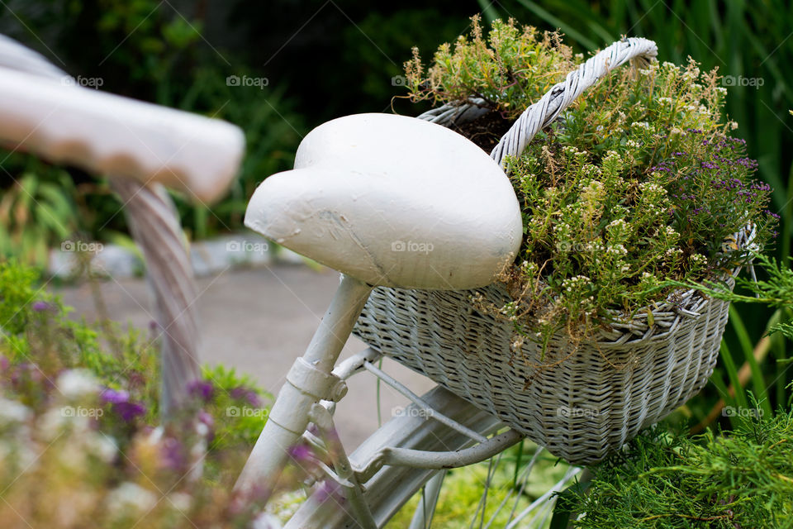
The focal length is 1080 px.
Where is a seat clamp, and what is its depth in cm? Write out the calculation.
Pixel: (315, 382)
Endpoints: (289, 369), (344, 394)
Apparent span = sqrt((344 - 289)**2 + (394 - 369)**2) = 60 px
Physical span ~ 5.3 cm
Distance from the camera = focal length * physical span / apparent span = 1080 * 5.3 / 60 = 95.4 cm
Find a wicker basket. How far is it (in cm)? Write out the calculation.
Pixel: (555, 379)
Endpoints: (423, 115), (634, 432)
Apparent span = sqrt((634 - 423)**2 + (432 - 115)**2) = 381 px
Physical span ~ 33.9 cm
Distance from the camera = focal length * physical span / apparent span = 1080 * 33.9 / 381 = 96.1 cm
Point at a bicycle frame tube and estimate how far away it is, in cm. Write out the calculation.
Pixel: (306, 388)
Endpoints: (251, 488), (362, 282)
Apparent span = sqrt((362 - 251)**2 + (488 - 282)**2) = 234 px
Physical span ~ 20.4 cm
Distance from the camera = focal length * physical span / apparent span = 1080 * 20.4 / 234 = 94.2 cm
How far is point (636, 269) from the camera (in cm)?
91.7
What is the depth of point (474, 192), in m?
0.87
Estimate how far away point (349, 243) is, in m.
0.85
